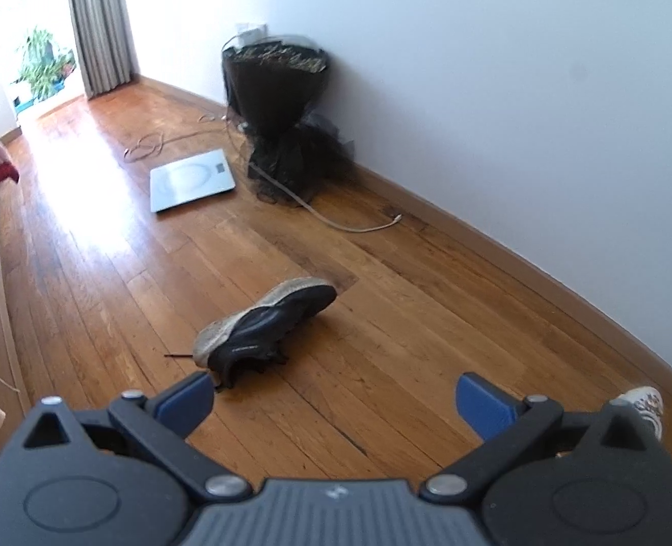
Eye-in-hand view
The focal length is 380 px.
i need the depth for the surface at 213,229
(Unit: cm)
Around 84.3cm.
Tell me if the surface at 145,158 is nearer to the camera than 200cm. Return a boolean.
True
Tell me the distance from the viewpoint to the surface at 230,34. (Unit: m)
Around 0.968m.
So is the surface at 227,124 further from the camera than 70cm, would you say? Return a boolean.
True
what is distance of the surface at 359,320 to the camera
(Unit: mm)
Around 667mm.
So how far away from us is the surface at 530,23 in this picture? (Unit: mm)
Around 434mm.
